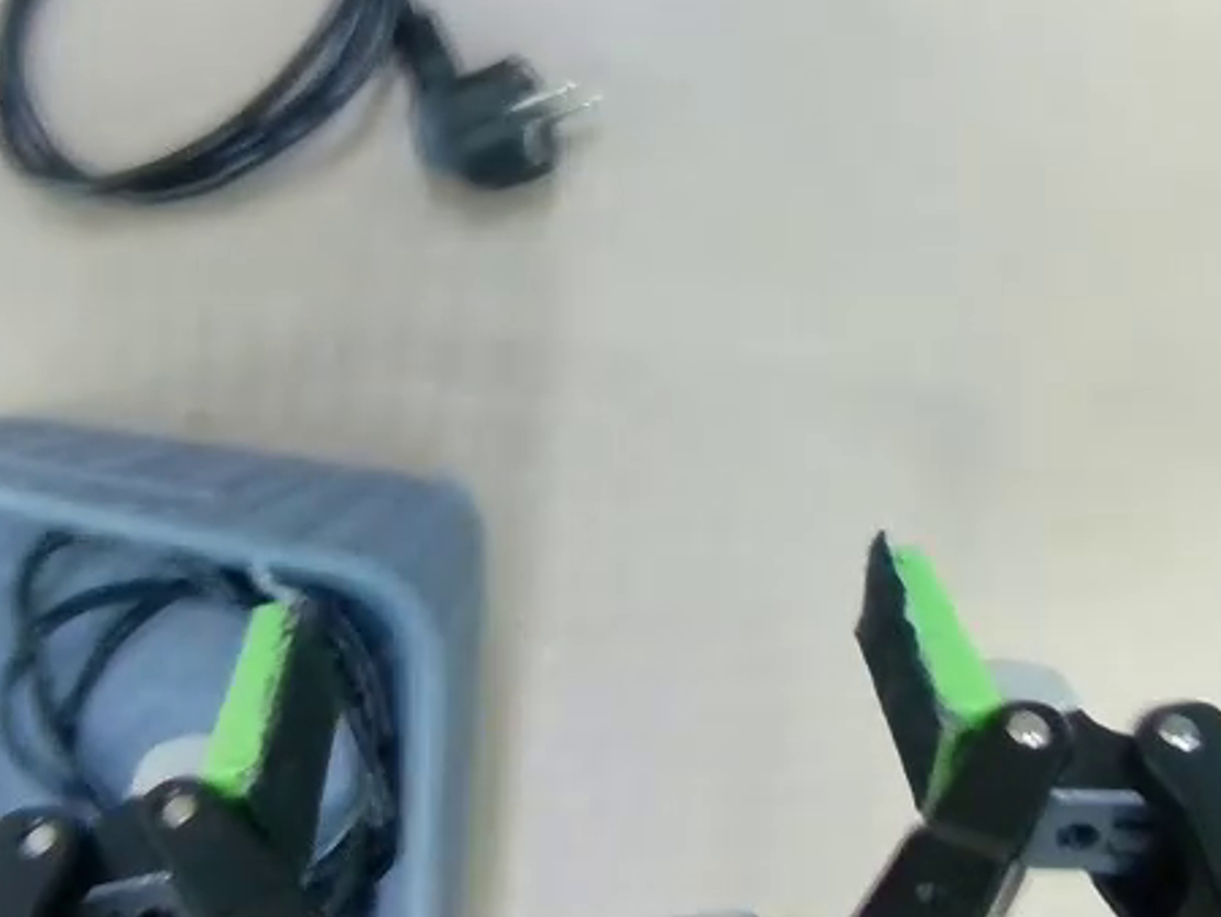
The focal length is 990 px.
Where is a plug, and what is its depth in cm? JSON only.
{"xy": [492, 120], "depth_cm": 27.7}
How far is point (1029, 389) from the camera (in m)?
0.309
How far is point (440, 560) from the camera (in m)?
0.250
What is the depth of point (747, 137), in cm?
30.6
